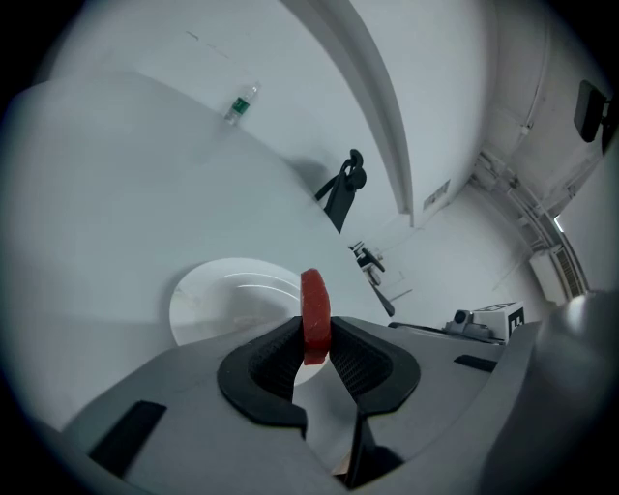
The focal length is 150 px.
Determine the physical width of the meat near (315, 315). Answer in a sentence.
My estimate is 0.7 inches.
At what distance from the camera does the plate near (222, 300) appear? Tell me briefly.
Around 3.8 inches.
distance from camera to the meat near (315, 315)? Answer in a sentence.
I'd estimate 3.6 inches.
